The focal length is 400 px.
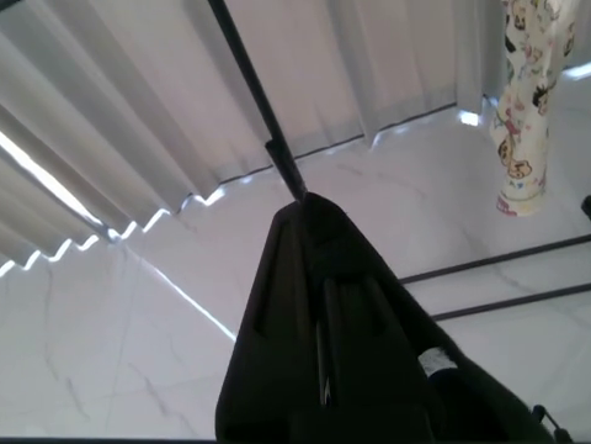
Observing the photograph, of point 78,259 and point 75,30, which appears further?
point 78,259

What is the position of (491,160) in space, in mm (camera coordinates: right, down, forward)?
(665, -207, 1404)

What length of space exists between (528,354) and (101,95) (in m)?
1.477

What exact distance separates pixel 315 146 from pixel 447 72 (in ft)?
1.742

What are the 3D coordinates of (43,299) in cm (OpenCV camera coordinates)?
(-113.4, 34.7, 171.8)

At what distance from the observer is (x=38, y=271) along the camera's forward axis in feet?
5.997

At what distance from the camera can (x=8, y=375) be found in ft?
5.057

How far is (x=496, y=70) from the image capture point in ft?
4.611

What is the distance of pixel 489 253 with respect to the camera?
1241 millimetres

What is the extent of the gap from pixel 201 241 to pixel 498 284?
3.503ft

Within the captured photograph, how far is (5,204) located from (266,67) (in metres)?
1.257

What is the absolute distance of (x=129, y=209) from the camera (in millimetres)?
1735

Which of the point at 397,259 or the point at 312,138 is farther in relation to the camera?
the point at 312,138

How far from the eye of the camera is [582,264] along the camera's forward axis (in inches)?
44.64

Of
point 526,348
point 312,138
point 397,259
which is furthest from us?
point 312,138

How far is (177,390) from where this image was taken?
1292mm

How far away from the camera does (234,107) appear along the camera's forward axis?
141.5cm

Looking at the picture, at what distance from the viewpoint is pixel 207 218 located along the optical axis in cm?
167.8

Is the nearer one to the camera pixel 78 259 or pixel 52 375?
pixel 52 375

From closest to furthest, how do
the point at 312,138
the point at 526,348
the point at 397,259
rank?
the point at 526,348
the point at 397,259
the point at 312,138

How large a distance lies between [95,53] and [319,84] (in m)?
0.722

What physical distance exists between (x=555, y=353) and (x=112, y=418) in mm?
1339

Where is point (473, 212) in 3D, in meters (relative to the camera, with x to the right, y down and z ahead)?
(0.572, -0.029, 1.329)
